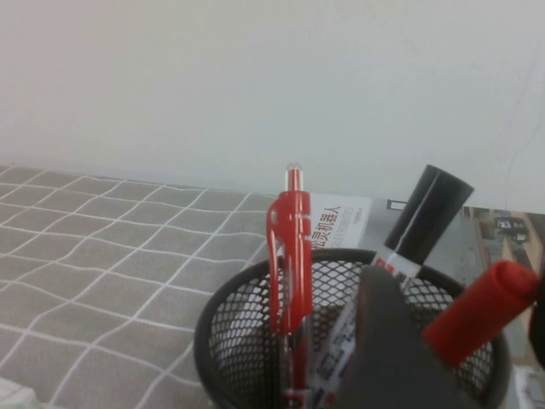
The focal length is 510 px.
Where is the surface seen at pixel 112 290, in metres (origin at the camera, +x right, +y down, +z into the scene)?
(-0.105, 0.056, 0.356)

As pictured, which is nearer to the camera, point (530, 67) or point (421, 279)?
point (421, 279)

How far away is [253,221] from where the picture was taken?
0.442 m

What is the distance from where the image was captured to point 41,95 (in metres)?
0.557

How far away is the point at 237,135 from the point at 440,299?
341 millimetres

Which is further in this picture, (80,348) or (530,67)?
(530,67)

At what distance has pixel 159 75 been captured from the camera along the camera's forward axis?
0.494 meters

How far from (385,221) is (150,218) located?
20.7 cm

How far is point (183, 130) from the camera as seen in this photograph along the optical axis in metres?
0.514

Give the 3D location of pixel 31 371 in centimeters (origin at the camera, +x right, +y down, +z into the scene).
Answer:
(-12.9, 8.9, 28.6)

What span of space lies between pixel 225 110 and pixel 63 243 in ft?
0.613

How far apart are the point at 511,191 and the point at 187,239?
0.882ft

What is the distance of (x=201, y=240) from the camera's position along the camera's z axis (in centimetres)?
41.7

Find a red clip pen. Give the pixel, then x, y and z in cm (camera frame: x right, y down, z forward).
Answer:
(288, 255), at (0.8, 1.6, 18.5)

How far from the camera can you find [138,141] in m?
0.540

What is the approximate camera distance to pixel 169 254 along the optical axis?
15.76 inches

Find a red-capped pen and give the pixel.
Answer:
(480, 310)

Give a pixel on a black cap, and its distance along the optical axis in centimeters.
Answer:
[430, 213], 16.7 centimeters

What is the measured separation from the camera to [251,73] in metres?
0.461
